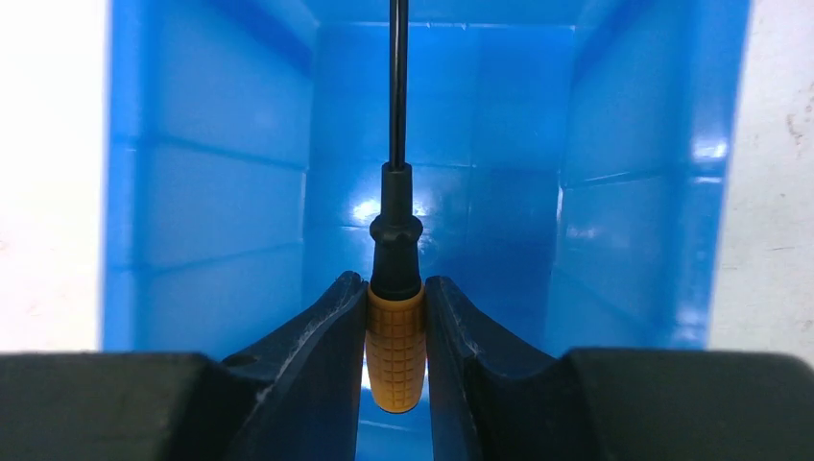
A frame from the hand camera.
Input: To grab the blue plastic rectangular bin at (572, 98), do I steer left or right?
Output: right
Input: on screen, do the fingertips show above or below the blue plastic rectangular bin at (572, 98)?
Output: below
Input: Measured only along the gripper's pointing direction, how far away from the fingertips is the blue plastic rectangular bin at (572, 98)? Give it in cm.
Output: approx. 8.6 centimetres
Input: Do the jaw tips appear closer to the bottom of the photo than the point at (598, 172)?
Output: yes
